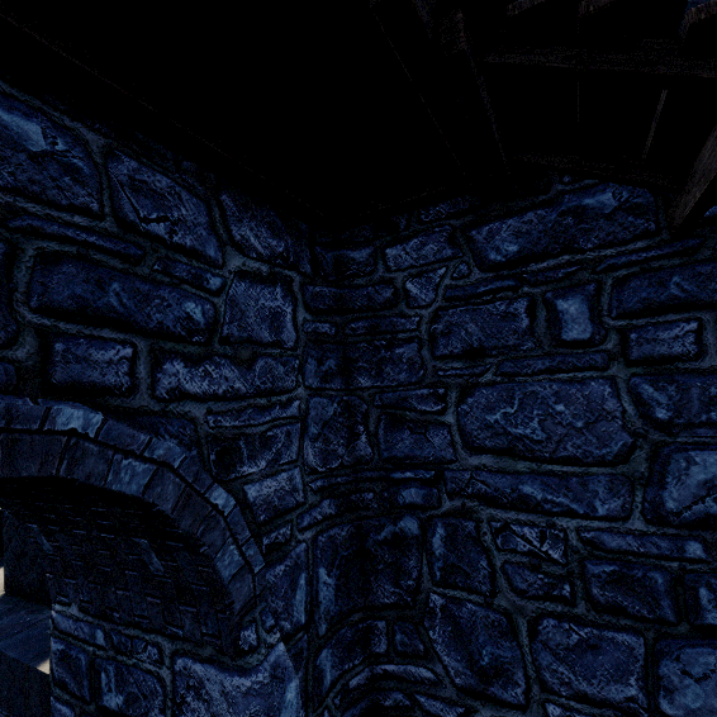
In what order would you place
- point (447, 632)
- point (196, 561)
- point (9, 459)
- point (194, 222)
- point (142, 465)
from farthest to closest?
point (447, 632)
point (194, 222)
point (196, 561)
point (142, 465)
point (9, 459)

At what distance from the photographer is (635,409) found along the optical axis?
2842 mm

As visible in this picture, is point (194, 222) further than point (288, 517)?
No

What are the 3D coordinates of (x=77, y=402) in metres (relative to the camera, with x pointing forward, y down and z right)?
(1.85, 0.20, -1.28)

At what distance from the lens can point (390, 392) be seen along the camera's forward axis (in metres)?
3.72

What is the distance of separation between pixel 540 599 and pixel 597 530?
2.32 feet

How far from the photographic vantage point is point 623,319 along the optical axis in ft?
9.48

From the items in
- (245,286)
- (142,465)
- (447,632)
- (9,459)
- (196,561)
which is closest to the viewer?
(9,459)

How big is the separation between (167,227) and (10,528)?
510 centimetres

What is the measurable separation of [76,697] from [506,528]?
11.8 ft

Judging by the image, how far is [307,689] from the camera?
300 cm

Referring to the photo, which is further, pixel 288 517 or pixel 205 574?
pixel 288 517

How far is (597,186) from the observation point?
2.99 metres

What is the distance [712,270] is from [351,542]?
341 centimetres

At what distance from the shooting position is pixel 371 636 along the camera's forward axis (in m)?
3.63

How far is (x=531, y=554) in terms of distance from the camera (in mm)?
3127

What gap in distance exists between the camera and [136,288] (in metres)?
2.16

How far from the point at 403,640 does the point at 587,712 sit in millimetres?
1424

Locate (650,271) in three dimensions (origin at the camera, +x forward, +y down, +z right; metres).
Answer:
(2.82, -0.60, 2.03)

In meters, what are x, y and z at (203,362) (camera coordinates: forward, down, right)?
(2.50, 0.03, -0.96)

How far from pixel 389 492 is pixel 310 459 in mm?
848

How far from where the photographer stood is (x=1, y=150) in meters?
1.70
